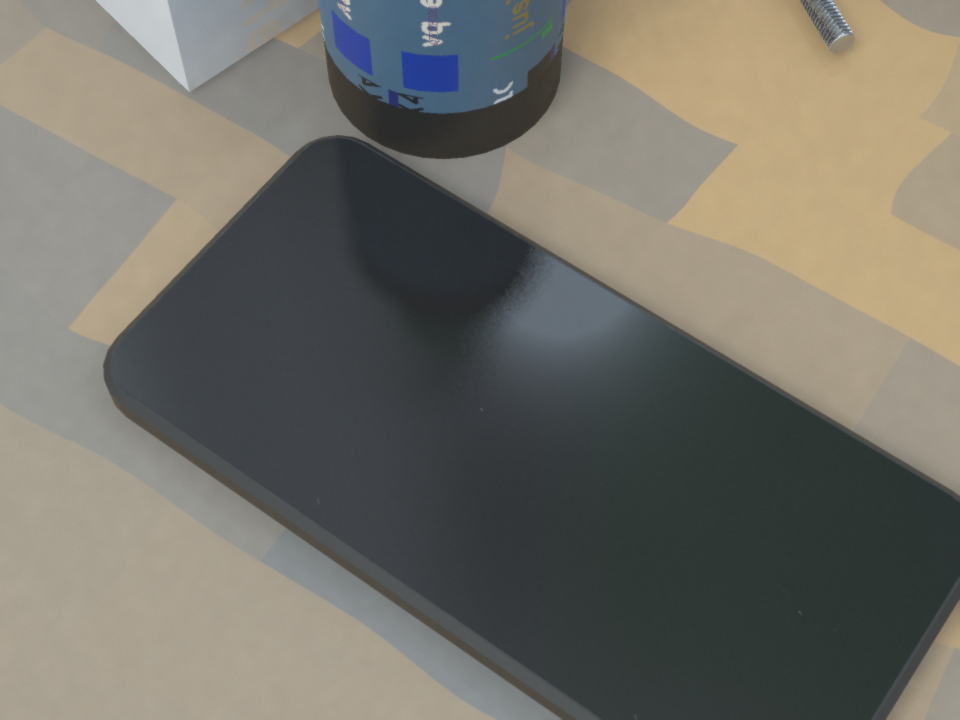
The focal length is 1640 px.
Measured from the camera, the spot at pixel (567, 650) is 11 inches away.
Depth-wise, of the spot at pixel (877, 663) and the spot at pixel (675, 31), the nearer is the spot at pixel (877, 663).
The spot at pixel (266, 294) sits 12 inches from the camera.
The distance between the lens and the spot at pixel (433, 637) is 11 inches.
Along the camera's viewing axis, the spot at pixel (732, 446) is 11 inches out.
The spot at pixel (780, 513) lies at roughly 11 inches from the camera.
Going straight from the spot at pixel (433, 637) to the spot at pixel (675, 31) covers 6 inches.
